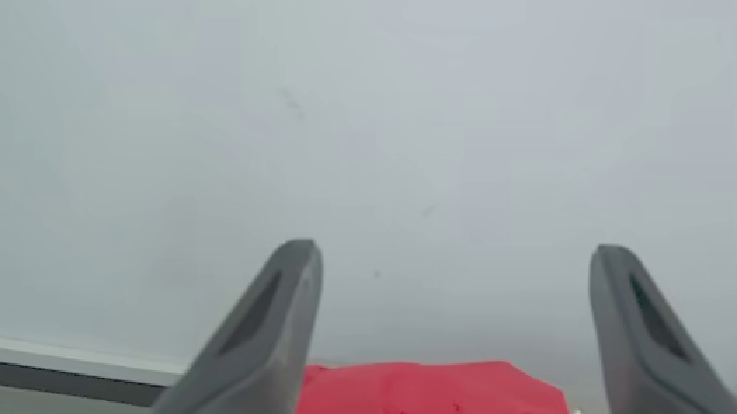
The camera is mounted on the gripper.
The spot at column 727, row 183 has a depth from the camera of 63.9 centimeters.
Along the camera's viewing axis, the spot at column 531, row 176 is 65.6 centimeters out.
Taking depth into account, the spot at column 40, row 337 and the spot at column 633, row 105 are 68.3 centimeters apart.
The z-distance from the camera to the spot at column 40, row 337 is 81.0 centimeters.
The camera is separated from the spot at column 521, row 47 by 59.7 centimeters.
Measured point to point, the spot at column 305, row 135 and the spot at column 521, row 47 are 21.7 centimeters apart.
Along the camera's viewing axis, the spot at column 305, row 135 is 66.0 centimeters out.
